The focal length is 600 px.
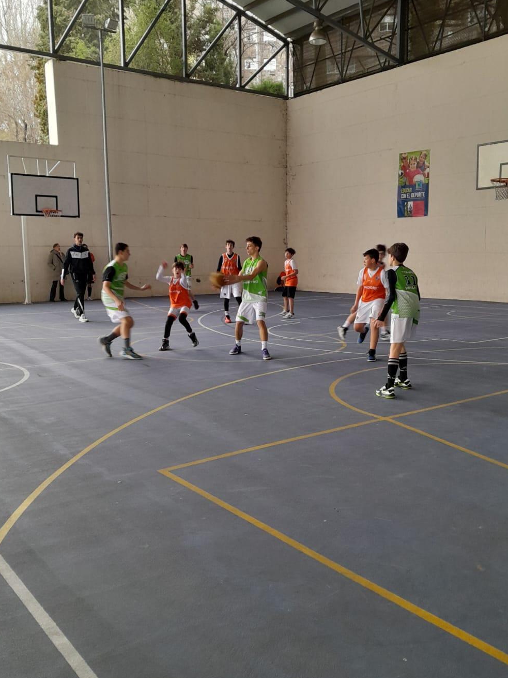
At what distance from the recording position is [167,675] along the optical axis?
8.79ft

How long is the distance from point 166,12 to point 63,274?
55.2 ft

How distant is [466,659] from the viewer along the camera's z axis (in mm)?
2746

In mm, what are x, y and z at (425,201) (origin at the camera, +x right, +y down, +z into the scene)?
(6201, -4954, 21780)

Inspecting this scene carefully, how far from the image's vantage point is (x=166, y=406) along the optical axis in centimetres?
747

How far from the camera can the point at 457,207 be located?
2082cm

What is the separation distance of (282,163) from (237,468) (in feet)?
79.5

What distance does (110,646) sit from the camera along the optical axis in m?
2.89

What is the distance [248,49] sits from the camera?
2725 cm

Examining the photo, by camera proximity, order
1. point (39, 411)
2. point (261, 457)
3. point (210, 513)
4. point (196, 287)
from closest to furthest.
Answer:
point (210, 513)
point (261, 457)
point (39, 411)
point (196, 287)

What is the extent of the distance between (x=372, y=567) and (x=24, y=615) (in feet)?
6.50

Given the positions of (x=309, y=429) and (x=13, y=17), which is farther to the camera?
(x=13, y=17)

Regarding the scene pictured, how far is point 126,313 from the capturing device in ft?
34.5

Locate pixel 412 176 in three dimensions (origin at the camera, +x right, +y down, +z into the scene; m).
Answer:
(5.82, -5.98, 22.15)

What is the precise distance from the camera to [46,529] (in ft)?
13.8

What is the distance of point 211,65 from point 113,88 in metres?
5.19

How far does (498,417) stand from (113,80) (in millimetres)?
20774

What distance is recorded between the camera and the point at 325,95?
83.5ft

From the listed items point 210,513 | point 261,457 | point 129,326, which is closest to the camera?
point 210,513

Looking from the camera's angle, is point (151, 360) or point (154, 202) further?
point (154, 202)

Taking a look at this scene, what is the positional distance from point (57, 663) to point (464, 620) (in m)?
2.02

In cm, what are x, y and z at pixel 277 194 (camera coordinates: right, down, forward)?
(107, -658, 2760)

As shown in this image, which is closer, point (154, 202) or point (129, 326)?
point (129, 326)
